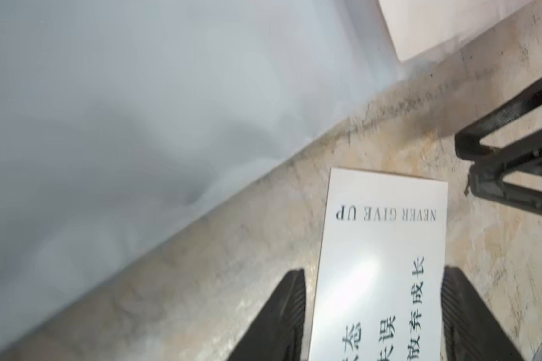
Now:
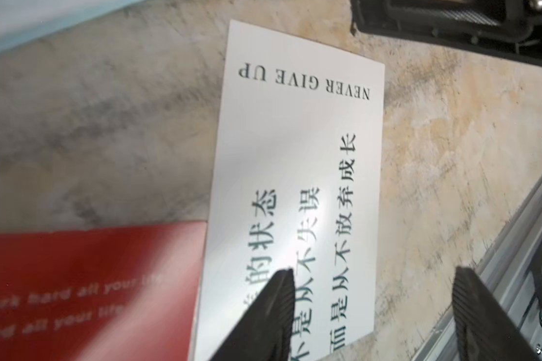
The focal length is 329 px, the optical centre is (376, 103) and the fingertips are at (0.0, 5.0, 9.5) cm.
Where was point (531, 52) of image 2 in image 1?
out of view
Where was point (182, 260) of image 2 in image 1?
out of view
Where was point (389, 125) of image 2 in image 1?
[450, 241]
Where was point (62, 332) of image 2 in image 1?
out of view
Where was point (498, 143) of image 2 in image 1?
out of view
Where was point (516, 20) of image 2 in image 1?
out of view
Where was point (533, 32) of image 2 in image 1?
out of view
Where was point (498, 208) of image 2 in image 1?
out of view
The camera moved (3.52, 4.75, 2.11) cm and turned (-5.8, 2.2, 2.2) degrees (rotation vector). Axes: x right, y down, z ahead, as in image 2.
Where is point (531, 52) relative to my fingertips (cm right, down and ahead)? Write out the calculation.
Match in image 1: out of view, so can't triangulate
Depth by eye ≈ 11.7 cm
Right of the camera = (x - centre x) * depth / focal length = (531 - 376) * 11.7 / 329 = 5.5 cm
Down from the camera = (y - centre y) * depth / focal length = (52 - 103) * 11.7 / 329 = -1.8 cm
Offset = (right, down, depth) - fingertips = (5.5, -1.8, 11.7) - (0.0, 5.0, 9.5) = (5.5, -6.8, 2.2) cm
Is that point where the fingertips would close? no
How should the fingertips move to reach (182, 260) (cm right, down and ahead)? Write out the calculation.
Match in image 1: out of view, so can't triangulate
Depth by eye ≈ 12.3 cm
Right of the camera ≈ -7.3 cm
Down from the camera ≈ 5.5 cm
Offset = (right, down, depth) - fingertips = (-7.3, 5.5, 12.3) - (0.0, 5.0, 9.5) = (-7.3, 0.5, 2.8) cm
Is that point where the fingertips would close? no
